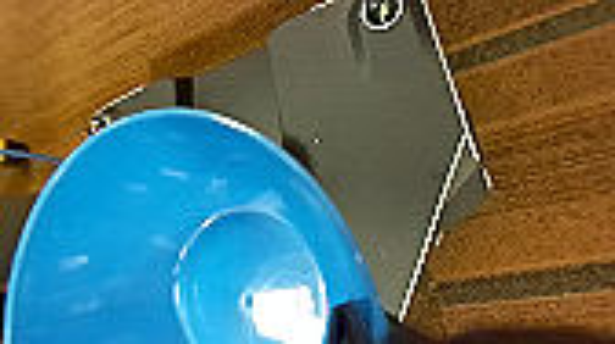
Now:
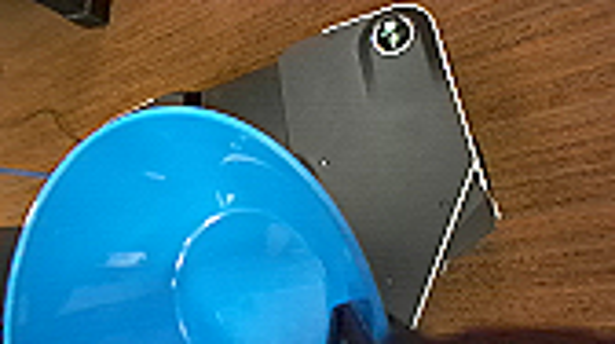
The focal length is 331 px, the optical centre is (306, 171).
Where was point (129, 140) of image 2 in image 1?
on the gripper
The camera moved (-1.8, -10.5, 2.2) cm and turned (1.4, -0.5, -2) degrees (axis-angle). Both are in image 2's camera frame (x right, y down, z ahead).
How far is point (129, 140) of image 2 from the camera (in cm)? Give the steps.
Same point in image 1: it moves with the camera, so can't triangulate
Depth by eye ≈ 15.8 cm
